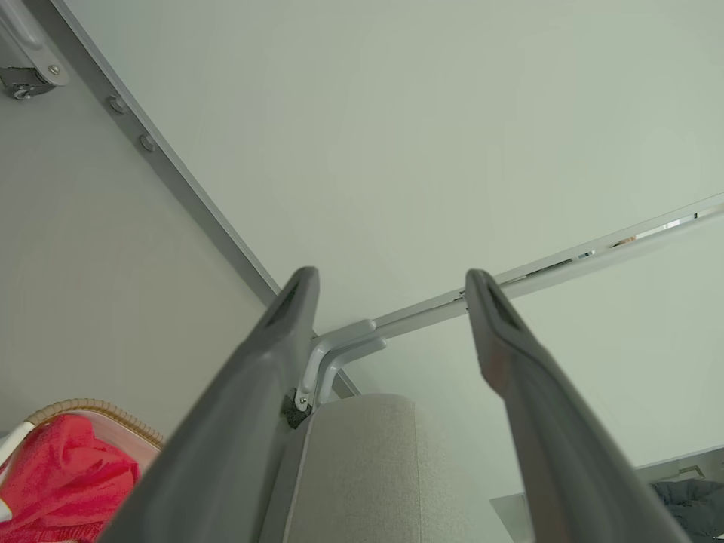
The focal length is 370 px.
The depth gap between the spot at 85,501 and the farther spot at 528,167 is 16.2 inches.
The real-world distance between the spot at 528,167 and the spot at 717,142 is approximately 15.0 inches.
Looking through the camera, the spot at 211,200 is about 32.7 inches away.
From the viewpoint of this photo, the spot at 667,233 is 31.3 inches away.
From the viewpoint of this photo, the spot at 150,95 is 28.5 inches away.
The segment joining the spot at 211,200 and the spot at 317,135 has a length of 11.1 inches.
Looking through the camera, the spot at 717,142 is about 27.0 inches away.
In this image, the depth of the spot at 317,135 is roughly 29.4 inches.
